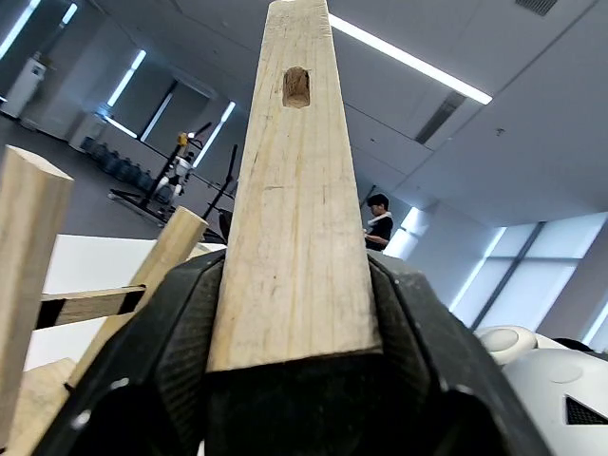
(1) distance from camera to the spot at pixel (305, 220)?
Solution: 88 millimeters.
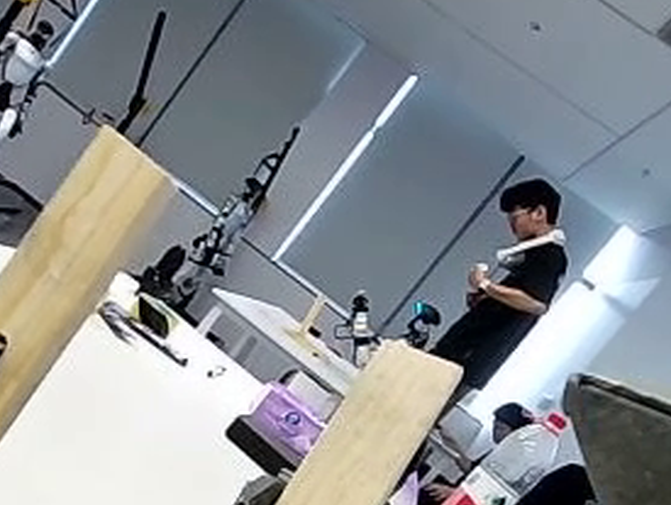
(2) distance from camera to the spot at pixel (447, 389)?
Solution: 307 millimeters.
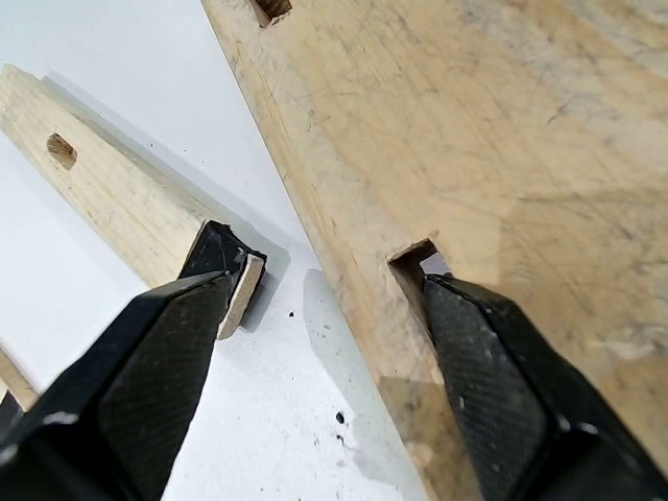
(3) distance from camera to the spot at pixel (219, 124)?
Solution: 157 millimeters.
